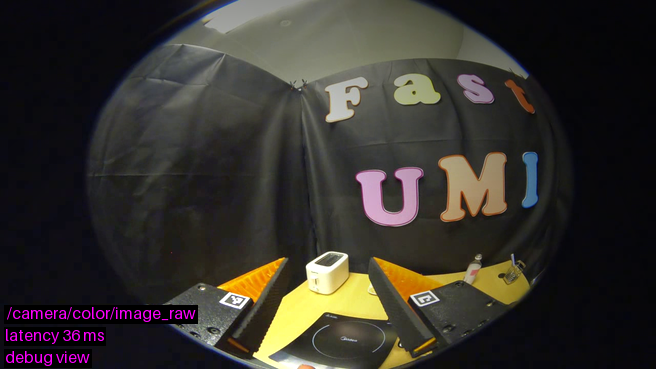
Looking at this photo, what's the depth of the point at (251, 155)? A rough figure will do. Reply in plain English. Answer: The depth of the point at (251, 155) is 64 centimeters.
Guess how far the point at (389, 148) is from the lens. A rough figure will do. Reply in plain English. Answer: As far as I can tell, the point at (389, 148) is 68 centimeters from the camera.
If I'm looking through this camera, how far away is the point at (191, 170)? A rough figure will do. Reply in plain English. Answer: Along the camera's viewing axis, the point at (191, 170) is 42 centimeters out.
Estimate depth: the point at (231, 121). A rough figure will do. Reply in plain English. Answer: The z-distance from the camera to the point at (231, 121) is 56 centimeters.
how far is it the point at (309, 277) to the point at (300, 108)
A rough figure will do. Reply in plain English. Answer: The distance separating the point at (309, 277) and the point at (300, 108) is roughly 112 centimeters.
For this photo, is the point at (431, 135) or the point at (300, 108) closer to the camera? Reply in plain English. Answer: Looking at the point at (431, 135) and the point at (300, 108), the camera sits closer to the point at (431, 135).
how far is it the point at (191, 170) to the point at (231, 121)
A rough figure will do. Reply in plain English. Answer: The Euclidean distance from the point at (191, 170) to the point at (231, 121) measures 29 centimeters.
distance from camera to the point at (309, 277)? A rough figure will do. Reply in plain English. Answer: The distance from the camera to the point at (309, 277) is 57 centimeters.
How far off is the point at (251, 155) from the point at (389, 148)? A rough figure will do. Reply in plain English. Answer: The 3D distance between the point at (389, 148) and the point at (251, 155) comes to 61 centimeters.
